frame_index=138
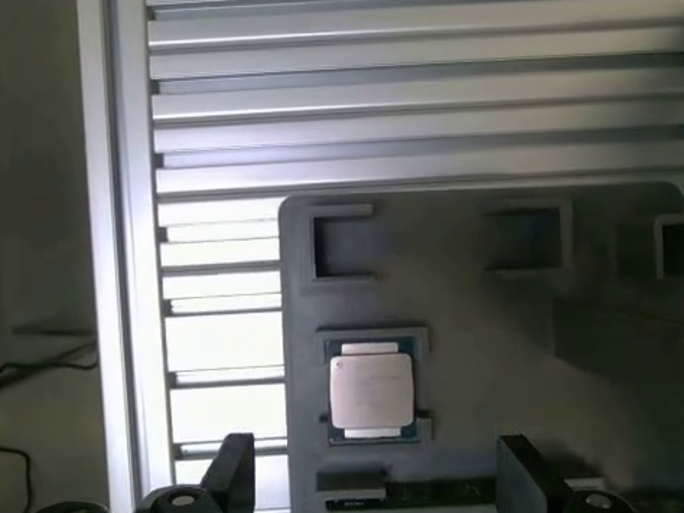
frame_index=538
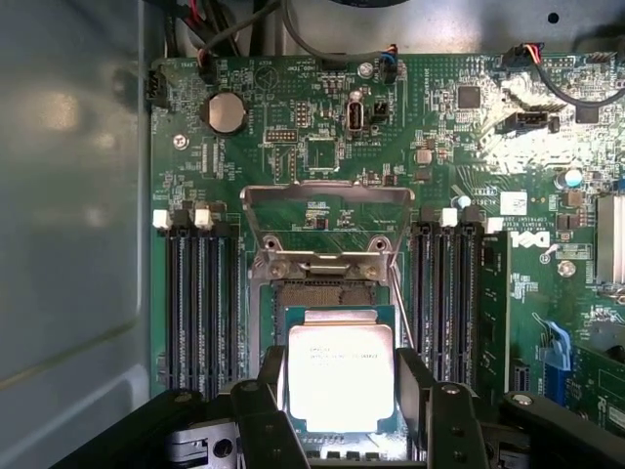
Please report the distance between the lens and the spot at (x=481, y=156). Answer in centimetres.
roughly 19.3 cm
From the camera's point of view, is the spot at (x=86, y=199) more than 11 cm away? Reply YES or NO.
YES
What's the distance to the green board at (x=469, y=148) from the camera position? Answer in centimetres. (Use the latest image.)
roughly 19.4 cm
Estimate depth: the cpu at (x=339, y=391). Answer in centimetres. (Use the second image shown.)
roughly 13.4 cm
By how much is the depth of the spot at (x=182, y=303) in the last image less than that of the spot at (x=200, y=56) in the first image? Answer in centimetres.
10.3 cm
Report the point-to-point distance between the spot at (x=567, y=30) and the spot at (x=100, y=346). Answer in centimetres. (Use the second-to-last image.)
roughly 29.7 cm
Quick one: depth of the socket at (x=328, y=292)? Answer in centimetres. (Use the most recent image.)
roughly 19.1 cm
